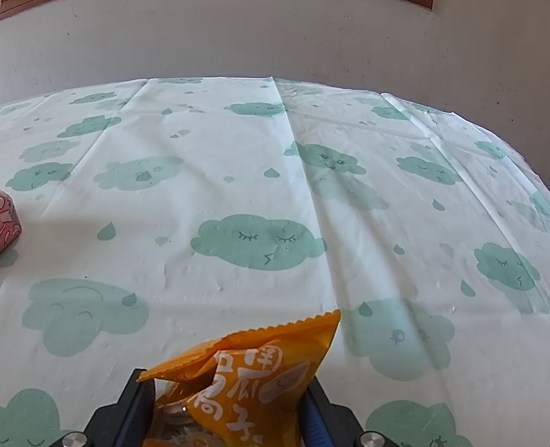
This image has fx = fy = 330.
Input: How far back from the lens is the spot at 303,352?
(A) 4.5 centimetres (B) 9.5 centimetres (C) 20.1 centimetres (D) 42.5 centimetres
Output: B
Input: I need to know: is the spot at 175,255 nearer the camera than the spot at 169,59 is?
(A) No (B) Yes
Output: B
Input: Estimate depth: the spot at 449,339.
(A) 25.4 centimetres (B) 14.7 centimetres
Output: B
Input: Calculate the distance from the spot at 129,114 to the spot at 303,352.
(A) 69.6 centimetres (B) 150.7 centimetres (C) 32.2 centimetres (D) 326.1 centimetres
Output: C
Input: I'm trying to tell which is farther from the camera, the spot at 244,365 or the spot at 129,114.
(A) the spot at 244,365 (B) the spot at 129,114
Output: B
